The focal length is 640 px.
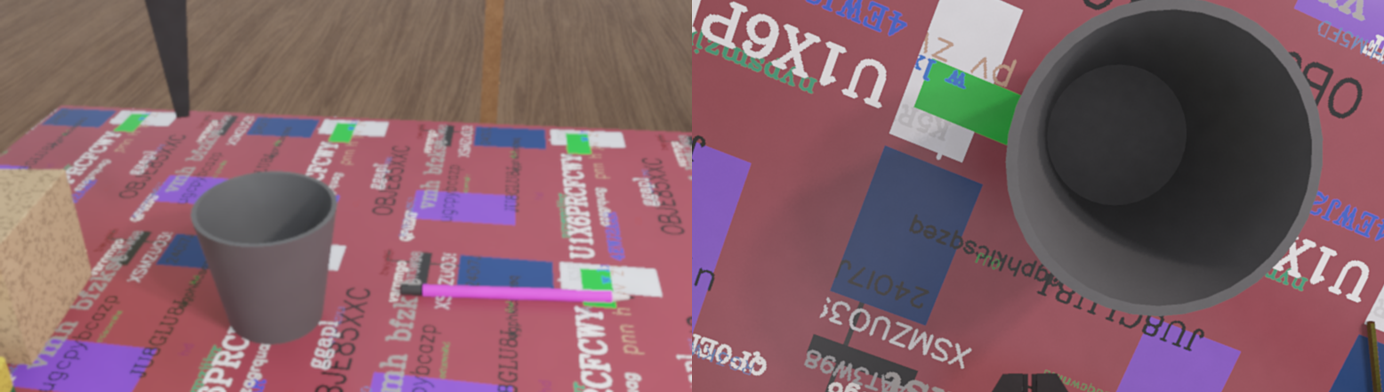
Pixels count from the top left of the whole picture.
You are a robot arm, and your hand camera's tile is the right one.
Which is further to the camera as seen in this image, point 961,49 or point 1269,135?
point 961,49

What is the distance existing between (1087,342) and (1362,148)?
0.134 meters

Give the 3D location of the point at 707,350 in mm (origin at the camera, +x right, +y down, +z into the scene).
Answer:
(-131, 61, 254)

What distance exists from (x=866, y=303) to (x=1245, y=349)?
0.156m

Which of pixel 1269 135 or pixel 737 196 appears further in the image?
pixel 737 196

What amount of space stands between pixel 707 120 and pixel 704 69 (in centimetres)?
1.8

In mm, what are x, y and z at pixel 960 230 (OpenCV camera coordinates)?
(-30, 13, 250)

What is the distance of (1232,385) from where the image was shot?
269mm

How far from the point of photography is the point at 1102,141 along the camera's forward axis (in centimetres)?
24.2

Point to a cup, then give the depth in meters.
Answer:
(1164, 156), 0.244 meters

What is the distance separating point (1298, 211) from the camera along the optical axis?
17.3 centimetres

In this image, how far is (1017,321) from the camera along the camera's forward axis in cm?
25.8

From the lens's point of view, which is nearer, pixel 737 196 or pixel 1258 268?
pixel 1258 268

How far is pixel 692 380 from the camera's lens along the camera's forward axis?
25.6cm

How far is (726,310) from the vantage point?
0.824ft

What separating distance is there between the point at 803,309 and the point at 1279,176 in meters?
0.183

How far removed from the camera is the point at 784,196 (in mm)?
244

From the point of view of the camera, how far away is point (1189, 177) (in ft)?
0.770
